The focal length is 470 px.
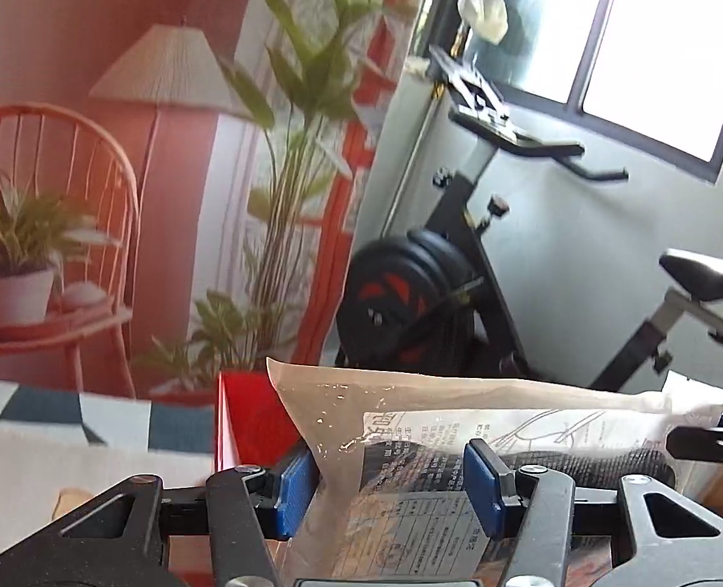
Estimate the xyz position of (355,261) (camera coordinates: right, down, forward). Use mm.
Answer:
(-20, -96, 1426)

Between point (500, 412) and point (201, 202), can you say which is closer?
point (500, 412)

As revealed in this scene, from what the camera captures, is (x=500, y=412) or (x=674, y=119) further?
(x=674, y=119)

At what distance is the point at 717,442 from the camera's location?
188mm

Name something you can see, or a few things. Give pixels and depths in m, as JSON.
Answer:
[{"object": "exercise bike", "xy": [462, 288], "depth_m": 1.166}, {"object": "red box", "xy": [246, 422], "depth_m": 0.430}, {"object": "plastic package", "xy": [500, 422], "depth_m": 0.167}]

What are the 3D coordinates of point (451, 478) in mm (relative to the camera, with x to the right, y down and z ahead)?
(31, 63, 153)

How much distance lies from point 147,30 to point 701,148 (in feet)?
4.547

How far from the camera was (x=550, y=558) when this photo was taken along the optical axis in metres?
0.062

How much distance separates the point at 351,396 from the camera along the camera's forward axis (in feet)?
0.507

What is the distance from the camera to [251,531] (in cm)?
7.3

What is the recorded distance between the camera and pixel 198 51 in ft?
2.095

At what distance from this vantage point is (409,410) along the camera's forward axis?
0.519ft

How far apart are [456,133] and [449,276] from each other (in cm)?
55.3

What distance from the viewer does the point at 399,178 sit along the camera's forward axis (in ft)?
5.119

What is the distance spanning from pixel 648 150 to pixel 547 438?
1250 millimetres

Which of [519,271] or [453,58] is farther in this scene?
[519,271]

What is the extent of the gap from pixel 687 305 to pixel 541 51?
1.039m

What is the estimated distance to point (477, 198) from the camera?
1.208 meters
